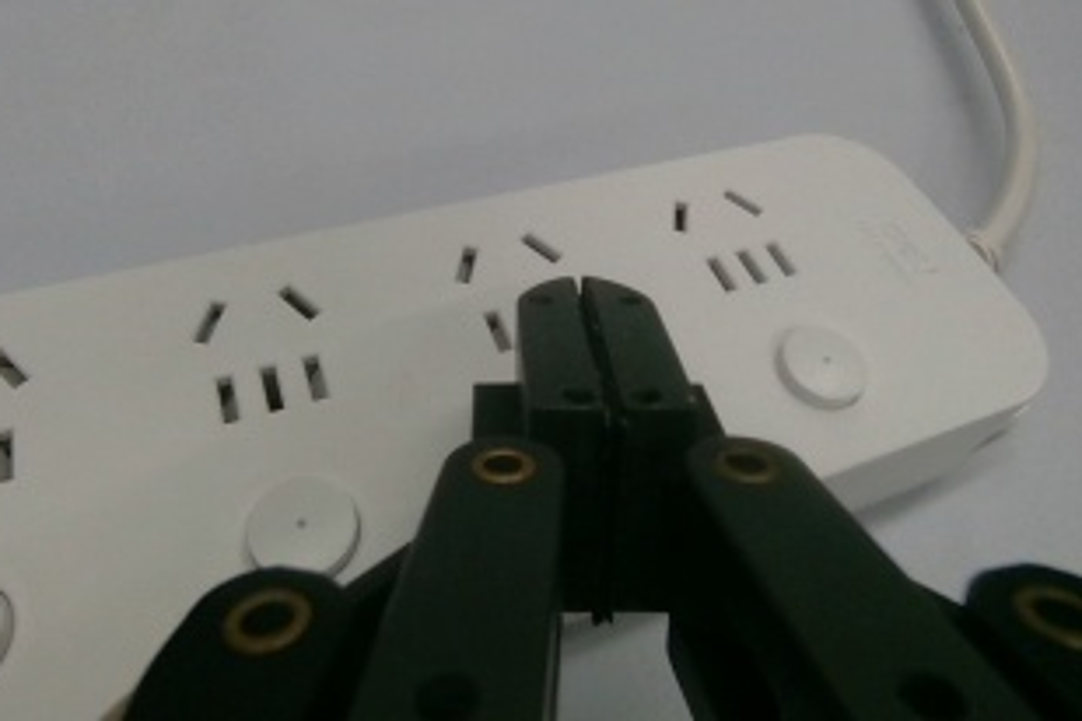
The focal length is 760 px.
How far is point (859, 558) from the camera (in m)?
0.06
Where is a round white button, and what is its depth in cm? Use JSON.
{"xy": [824, 365], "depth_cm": 12.3}
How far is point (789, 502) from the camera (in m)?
0.07
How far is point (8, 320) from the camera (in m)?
0.11
